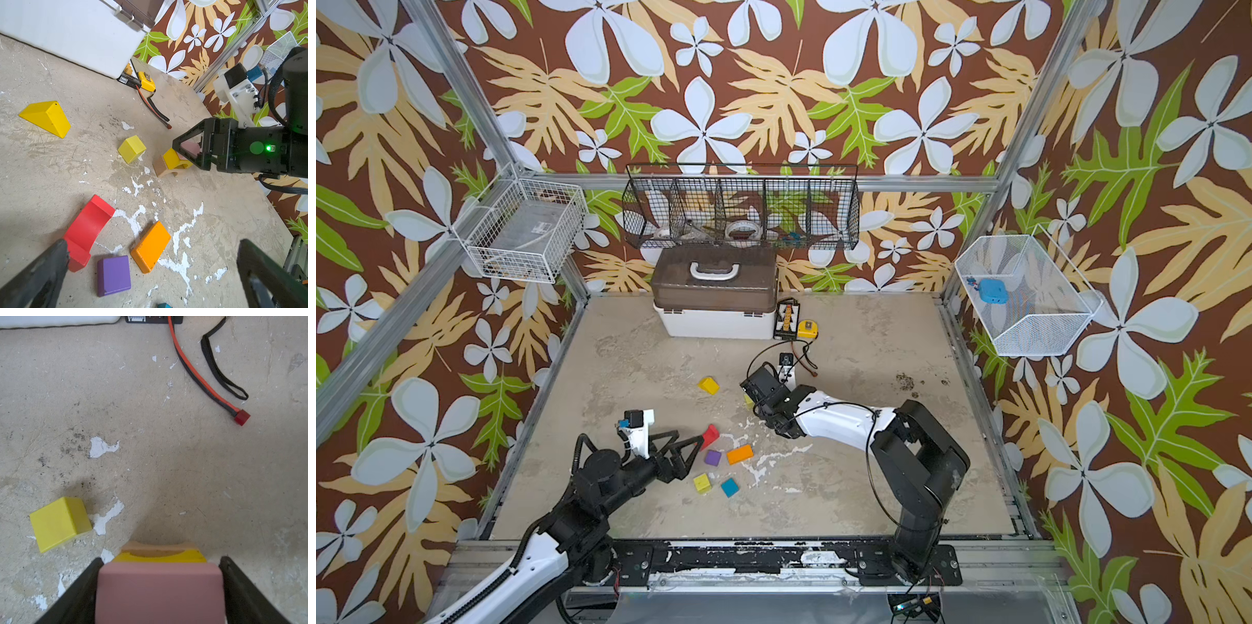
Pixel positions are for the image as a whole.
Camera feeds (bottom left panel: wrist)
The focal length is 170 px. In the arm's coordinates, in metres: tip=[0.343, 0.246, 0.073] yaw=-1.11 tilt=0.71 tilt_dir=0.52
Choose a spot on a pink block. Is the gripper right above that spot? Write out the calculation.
Pink block: pixel (159, 593)
Spot straight below the gripper: (159, 567)
Error right in the image ≈ 0.001 m
Error up in the image ≈ -0.007 m
Image right, in the arm's axes = (cos(yaw), sin(yaw)) = (cos(-1.11), sin(-1.11)) = (0.445, -0.896)
Image up, in the arm's axes = (-sin(yaw), cos(yaw)) = (0.896, 0.445)
Move = error right × image right + error up × image up = 0.001 × (0.445, -0.896) + (-0.007) × (0.896, 0.445) = (-0.006, -0.004) m
Goal = tip + move = (0.343, 0.246) + (-0.006, -0.004) = (0.337, 0.242) m
Length of the move = √((-0.006)² + (-0.004)²) = 0.007 m
Lined up (within 0.02 m)? 0.007 < 0.02, so yes
